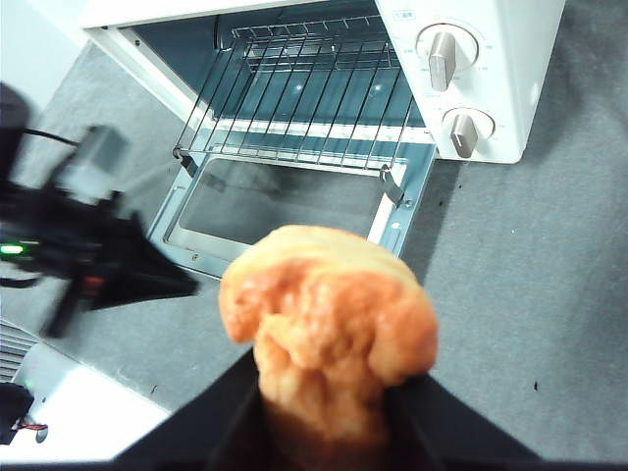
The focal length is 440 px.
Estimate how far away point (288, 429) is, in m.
0.080
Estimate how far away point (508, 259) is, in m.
0.345
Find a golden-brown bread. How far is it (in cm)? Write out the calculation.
Pixel: (339, 318)
Endpoints: (259, 378), (430, 304)
Span in the image = sqrt((430 - 259)^2 + (378 - 304)^2) = 186 px
Physical span ≈ 3.6 cm
Distance = focal length * physical span / span in the image = 440 * 3.6 / 186 = 8.5 cm
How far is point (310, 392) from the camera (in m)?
0.079
